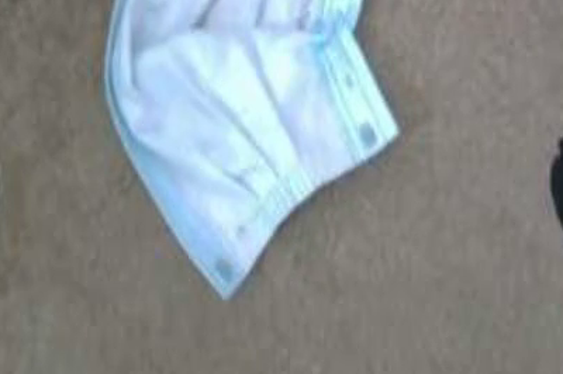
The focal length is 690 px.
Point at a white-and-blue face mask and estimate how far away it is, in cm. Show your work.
Location: (244, 97)
Edge pixels: (106, 67), (354, 42)
Span in the image = √((354 − 106)² + (67 − 42)²) = 249 px
Physical span ≈ 10.0 cm
Distance from the camera = focal length × physical span / span in the image = 690 × 10.0 / 249 = 27.7 cm
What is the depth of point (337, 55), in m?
0.27
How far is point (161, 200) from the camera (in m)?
0.28
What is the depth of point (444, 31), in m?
0.27
